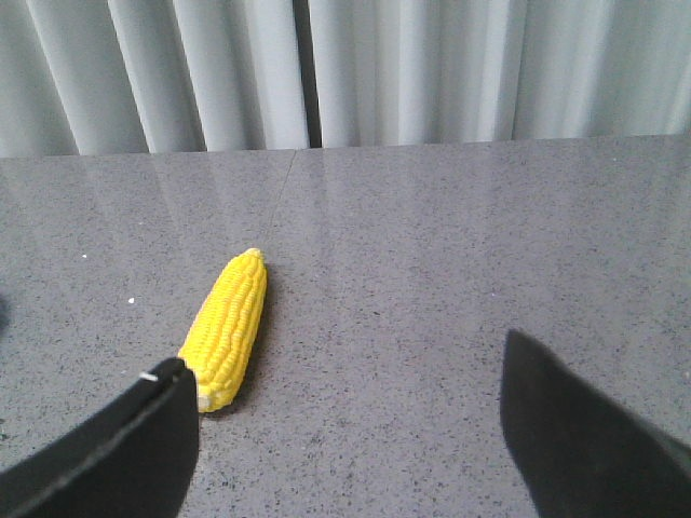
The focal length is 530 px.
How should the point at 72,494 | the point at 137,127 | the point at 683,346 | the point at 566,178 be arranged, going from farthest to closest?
the point at 137,127 > the point at 566,178 > the point at 683,346 > the point at 72,494

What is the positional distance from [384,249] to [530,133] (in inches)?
13.99

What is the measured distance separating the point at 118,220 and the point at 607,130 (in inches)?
26.09

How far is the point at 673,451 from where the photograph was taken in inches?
2.87

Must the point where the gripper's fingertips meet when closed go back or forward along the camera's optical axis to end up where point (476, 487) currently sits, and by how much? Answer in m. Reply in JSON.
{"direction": "forward", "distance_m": 0.210}

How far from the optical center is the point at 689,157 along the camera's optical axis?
2.182ft

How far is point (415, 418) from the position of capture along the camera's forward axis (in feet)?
1.216

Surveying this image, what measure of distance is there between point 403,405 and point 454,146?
0.456m

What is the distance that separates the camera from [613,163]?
665 mm

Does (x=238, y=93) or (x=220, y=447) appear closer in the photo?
(x=220, y=447)

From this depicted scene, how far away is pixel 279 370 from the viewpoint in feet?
1.362

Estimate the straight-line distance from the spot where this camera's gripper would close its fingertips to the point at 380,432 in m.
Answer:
0.265

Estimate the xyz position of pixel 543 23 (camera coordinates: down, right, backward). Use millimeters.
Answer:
(-282, 254, -676)

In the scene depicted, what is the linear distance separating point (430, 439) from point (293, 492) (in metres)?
0.095

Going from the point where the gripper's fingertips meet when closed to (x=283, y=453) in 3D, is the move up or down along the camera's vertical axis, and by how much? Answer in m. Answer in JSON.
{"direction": "down", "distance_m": 0.105}

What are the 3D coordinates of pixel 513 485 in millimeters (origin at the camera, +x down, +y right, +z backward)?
(145, 104, -326)

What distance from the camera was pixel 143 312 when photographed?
0.481 m

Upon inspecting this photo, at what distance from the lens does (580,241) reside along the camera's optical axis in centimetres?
53.3

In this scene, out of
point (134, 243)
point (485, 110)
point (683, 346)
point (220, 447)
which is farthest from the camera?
point (485, 110)

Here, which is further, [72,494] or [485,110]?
[485,110]

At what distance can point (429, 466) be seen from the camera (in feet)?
1.114

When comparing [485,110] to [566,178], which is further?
[485,110]

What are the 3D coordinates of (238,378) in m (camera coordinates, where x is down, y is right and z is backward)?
(0.093, -0.073, -0.377)

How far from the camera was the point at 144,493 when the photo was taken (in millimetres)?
89

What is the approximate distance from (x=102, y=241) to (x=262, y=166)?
0.230 m

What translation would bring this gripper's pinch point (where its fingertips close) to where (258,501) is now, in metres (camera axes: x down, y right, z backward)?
(0.124, -0.054, -0.212)

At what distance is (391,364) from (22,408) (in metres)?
0.277
